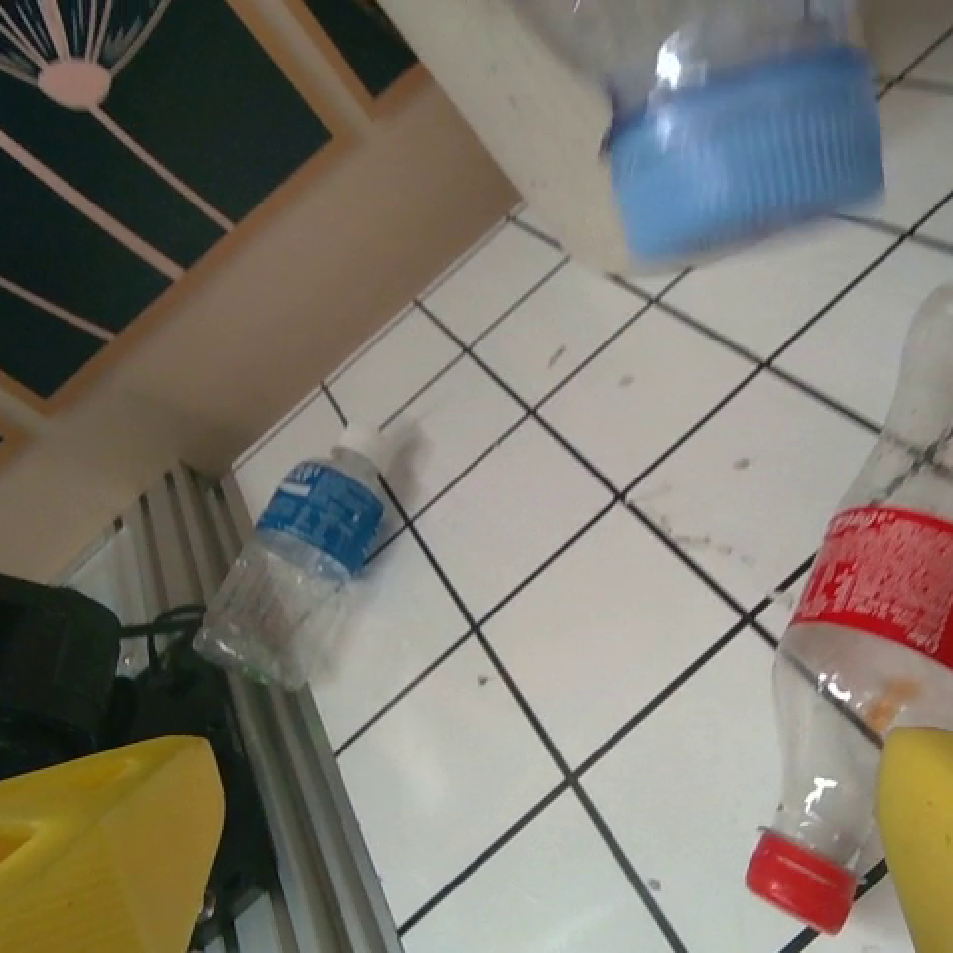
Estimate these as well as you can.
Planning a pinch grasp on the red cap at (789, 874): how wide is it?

1.8cm

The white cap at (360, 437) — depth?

51.2cm

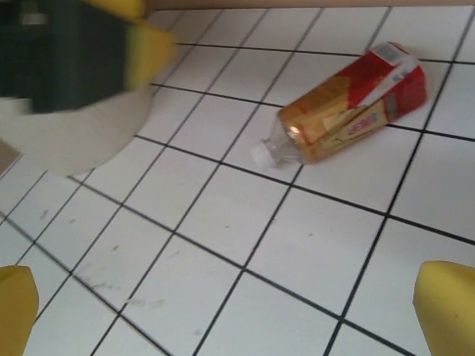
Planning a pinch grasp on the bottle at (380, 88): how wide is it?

6.7cm

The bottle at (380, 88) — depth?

36.3cm

